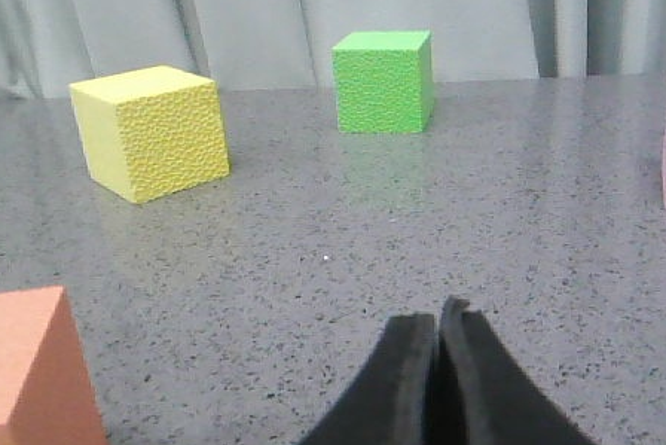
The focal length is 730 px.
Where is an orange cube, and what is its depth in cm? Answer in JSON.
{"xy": [33, 444], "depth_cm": 16.8}
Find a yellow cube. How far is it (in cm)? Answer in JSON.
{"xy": [147, 121], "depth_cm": 40.2}
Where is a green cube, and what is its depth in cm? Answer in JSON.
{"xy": [382, 67], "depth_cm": 49.4}
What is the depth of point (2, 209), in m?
0.413
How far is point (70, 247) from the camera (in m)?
0.365
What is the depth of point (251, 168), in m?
0.458
